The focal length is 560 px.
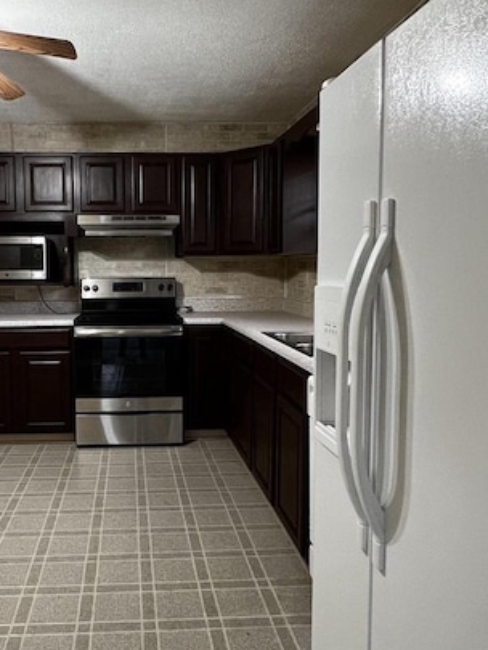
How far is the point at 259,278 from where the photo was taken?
4950mm

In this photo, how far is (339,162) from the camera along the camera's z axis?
136 cm

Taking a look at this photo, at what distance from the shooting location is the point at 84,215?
163 inches

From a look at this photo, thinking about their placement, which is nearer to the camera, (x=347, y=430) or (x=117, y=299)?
(x=347, y=430)

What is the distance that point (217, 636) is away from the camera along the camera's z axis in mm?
2014

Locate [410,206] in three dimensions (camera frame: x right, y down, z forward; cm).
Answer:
(28, -21, 105)

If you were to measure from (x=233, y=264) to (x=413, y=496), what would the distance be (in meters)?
3.93

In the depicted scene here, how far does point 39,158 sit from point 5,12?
5.64 ft

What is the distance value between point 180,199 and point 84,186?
766mm

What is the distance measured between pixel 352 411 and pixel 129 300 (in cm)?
360

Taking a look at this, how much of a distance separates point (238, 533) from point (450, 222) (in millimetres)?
2217

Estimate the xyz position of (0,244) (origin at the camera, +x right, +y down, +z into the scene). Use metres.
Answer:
(-1.90, -0.62, 4.07)

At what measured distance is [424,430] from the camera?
3.39 ft

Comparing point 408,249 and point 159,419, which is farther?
point 159,419

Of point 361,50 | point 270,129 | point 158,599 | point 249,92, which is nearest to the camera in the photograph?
point 158,599

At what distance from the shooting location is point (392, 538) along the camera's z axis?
1.13m

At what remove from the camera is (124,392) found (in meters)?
3.97

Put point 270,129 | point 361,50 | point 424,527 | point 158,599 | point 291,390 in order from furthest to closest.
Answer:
point 270,129 → point 361,50 → point 291,390 → point 158,599 → point 424,527

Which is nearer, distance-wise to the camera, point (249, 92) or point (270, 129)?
point (249, 92)

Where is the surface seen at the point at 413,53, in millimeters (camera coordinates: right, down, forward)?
(282, -474, 1040)

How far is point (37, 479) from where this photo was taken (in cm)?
337

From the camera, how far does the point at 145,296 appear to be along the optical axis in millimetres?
4548

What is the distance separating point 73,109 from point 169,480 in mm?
2780
